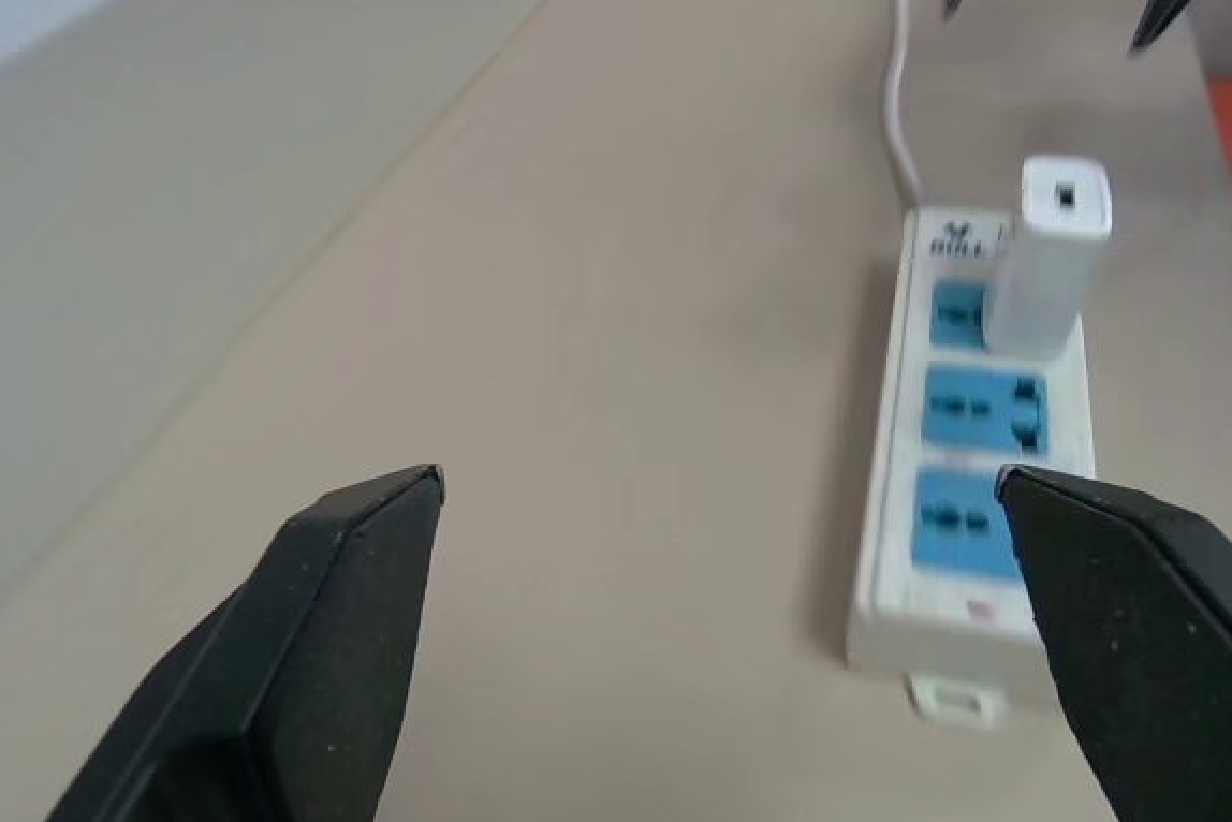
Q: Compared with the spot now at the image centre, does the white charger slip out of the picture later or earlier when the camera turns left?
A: earlier
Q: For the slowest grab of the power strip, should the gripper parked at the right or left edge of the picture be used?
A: left
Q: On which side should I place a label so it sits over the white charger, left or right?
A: right
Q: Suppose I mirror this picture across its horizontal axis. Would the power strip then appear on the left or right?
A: right
